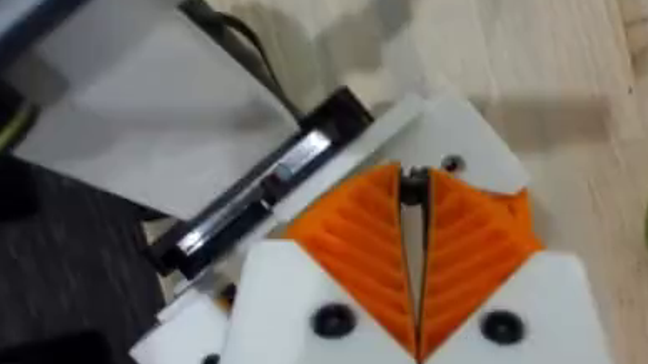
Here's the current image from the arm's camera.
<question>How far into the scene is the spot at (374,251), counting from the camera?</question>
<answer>Around 0.166 m.</answer>
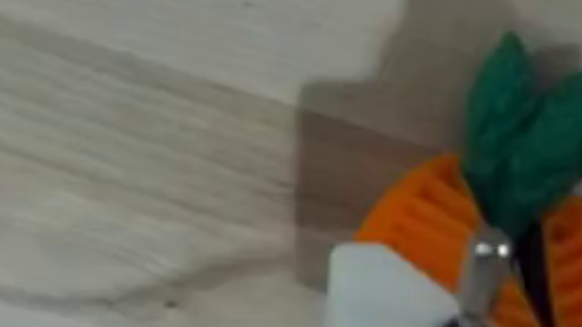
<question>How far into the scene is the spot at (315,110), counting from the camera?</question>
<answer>Around 0.197 m.</answer>
